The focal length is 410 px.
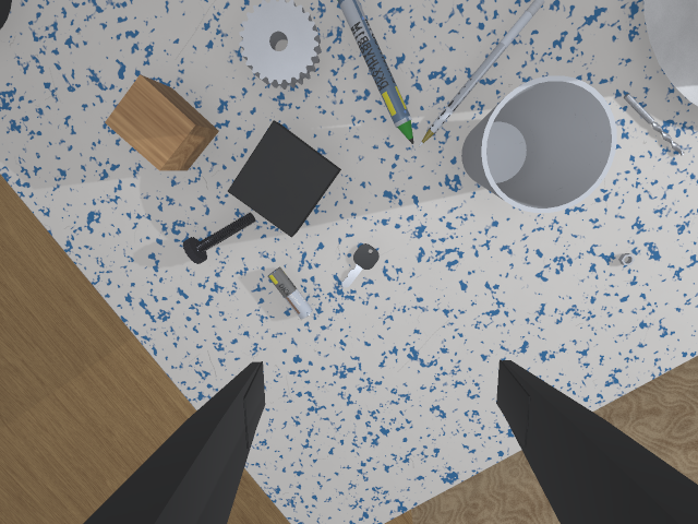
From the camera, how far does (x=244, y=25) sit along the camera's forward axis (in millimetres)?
316

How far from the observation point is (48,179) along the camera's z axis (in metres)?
0.368

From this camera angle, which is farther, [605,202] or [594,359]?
[594,359]

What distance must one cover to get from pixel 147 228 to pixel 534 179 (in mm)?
331

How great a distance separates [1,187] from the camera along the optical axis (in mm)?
1206

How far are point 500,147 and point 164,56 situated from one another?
0.948 ft

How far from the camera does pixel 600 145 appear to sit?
256 mm

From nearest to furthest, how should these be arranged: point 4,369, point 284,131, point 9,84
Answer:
point 284,131 < point 9,84 < point 4,369

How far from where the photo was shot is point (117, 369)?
4.339ft

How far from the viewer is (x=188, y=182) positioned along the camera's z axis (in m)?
0.365

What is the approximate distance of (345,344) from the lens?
39.3 cm

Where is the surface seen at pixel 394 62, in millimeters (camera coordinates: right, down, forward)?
(37, -162, 337)

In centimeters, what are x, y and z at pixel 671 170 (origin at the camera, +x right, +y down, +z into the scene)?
(27.1, -7.7, 34.8)

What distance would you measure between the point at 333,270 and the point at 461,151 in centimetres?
15.2

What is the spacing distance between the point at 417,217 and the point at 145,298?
263mm

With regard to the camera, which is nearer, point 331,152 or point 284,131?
point 284,131

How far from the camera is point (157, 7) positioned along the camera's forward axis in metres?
0.335

